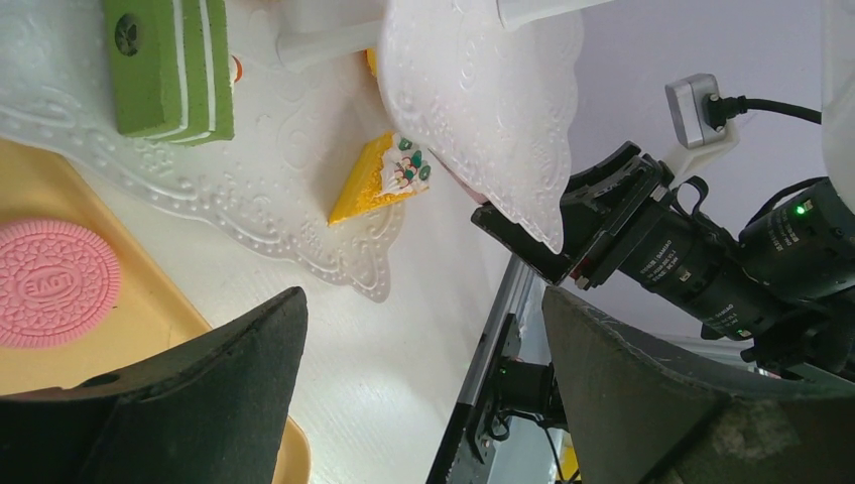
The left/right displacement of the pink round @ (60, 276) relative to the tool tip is 12.7cm left.
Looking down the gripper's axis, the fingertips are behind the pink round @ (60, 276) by 0.5cm.
